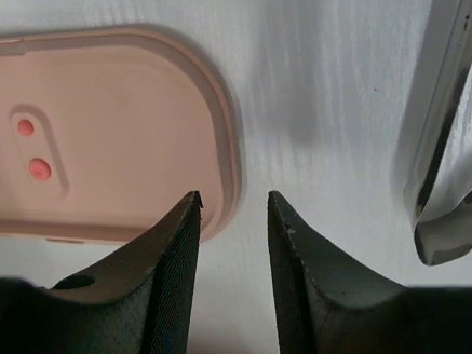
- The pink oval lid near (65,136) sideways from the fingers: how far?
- 7.7 centimetres left, approximately.
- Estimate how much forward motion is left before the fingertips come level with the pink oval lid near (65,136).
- 4.5 centimetres ahead.
